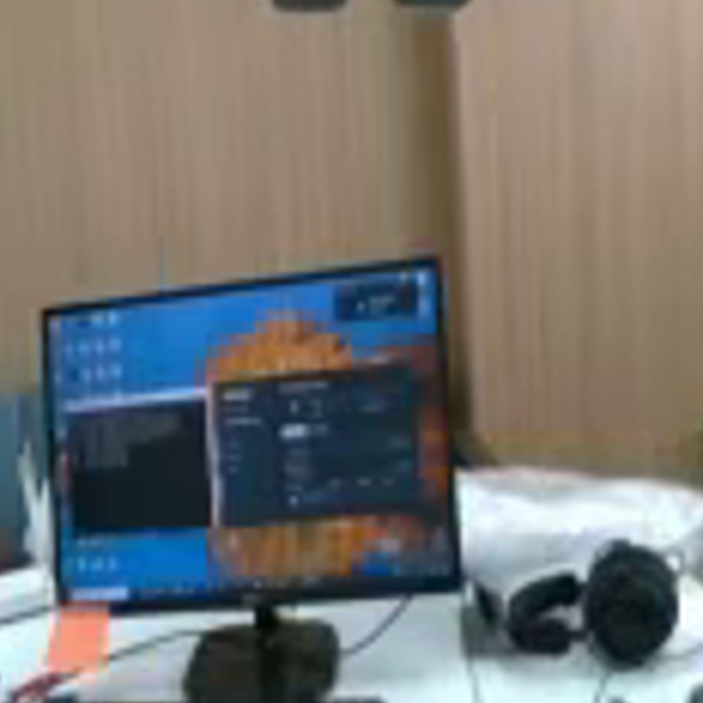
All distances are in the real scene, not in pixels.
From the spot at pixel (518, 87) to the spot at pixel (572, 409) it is 74 centimetres.
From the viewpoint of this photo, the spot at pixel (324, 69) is 274 centimetres away.
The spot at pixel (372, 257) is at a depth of 282 centimetres.
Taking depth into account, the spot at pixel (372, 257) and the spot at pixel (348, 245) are 9 centimetres apart.
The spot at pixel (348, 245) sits 281 centimetres from the camera.
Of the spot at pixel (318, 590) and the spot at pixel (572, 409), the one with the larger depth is the spot at pixel (572, 409).
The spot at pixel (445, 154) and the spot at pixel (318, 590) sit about 186 centimetres from each other.
